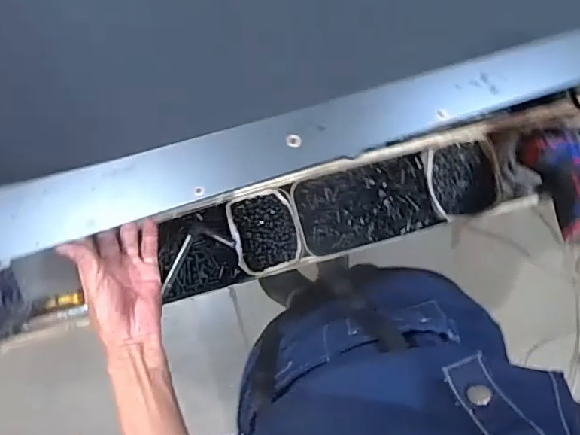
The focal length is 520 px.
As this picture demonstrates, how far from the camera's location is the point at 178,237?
32.71 inches

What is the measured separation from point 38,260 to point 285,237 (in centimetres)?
36.7

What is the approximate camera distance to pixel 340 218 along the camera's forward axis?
2.731ft

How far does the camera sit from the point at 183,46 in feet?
2.262

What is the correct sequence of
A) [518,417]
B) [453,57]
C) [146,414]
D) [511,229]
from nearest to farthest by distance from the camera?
[518,417] → [146,414] → [453,57] → [511,229]

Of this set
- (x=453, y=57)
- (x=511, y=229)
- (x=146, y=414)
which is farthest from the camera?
(x=511, y=229)

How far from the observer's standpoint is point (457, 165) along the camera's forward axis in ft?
2.668

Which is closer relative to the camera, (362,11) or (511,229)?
(362,11)

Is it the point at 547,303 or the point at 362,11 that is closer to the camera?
the point at 362,11

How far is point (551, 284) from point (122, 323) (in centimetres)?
125.0

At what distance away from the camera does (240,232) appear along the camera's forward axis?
0.813m

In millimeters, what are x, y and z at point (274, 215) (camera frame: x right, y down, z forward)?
(-25, -3, 821)

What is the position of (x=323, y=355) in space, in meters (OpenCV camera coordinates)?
(0.035, 0.141, 0.535)

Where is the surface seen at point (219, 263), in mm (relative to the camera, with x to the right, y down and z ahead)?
(-112, 72, 831)

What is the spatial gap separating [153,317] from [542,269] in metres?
1.177

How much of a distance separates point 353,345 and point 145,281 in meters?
0.240

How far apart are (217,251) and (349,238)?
209 mm

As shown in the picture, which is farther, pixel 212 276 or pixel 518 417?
pixel 212 276

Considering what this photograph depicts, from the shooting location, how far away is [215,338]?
1.483 meters

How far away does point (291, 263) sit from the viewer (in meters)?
0.806

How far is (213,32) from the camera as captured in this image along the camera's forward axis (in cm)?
71.2

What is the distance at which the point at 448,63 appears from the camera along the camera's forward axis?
732 millimetres

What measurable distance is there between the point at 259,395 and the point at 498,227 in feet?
3.493
